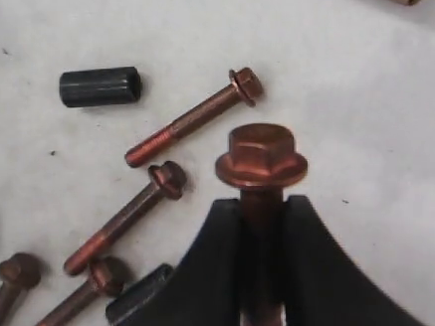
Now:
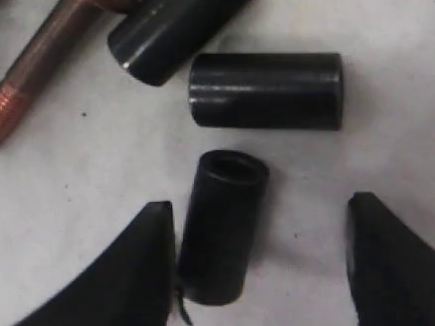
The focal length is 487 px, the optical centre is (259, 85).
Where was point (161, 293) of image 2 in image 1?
on the gripper
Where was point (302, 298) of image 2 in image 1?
out of view
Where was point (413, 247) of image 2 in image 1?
on the gripper
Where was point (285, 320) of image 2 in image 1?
out of view
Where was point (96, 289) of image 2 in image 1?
on the gripper
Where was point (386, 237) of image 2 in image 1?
on the gripper
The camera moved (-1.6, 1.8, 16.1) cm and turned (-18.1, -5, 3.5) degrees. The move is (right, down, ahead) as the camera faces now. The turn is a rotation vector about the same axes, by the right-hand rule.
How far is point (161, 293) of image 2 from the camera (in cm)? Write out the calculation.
Same point in image 1: it moves with the camera, so can't triangulate
Estimated depth ~ 10.2 cm
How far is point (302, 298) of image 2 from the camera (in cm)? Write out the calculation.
Same point in image 1: out of view, so can't triangulate
Estimated depth ~ 13.1 cm
